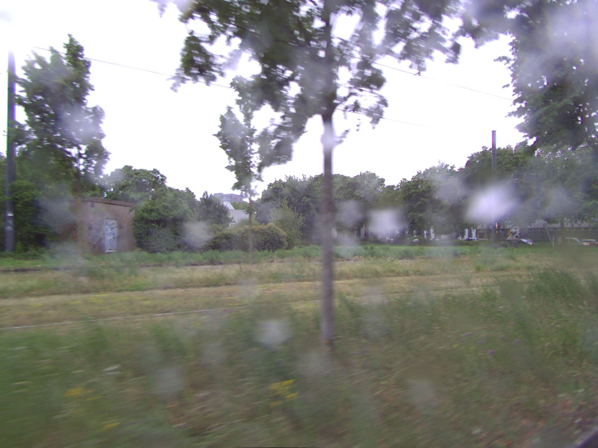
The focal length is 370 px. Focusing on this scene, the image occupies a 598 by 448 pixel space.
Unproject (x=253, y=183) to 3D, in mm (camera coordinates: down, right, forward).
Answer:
(-1519, -1764, 14259)

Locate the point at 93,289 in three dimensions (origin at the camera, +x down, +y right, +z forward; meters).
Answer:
(1.68, -5.43, 9.48)

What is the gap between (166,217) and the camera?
23.0 meters

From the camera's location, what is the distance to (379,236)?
74.7 metres

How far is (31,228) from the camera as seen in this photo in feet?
63.7

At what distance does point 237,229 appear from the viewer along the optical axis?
25.5 metres

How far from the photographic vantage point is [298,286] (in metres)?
9.96

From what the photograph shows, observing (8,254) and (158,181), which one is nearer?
(8,254)

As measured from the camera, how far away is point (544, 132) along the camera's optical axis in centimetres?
811

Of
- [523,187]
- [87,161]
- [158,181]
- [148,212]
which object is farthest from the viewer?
[523,187]

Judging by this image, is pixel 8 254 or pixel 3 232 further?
pixel 3 232

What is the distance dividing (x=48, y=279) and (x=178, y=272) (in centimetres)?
347

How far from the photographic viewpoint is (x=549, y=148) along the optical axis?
6905 millimetres

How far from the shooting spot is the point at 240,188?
47.8 feet

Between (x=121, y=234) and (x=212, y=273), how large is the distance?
1551cm

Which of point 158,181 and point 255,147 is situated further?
point 158,181

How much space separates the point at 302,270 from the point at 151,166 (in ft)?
89.2

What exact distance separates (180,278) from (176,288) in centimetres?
146

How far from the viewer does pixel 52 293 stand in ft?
27.6

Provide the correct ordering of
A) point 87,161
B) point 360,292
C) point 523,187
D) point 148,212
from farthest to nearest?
point 523,187, point 148,212, point 87,161, point 360,292

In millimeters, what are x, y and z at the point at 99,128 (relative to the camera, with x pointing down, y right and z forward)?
(-2876, -6260, 11298)

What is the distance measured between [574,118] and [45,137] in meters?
13.3

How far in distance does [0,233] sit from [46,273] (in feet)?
43.7
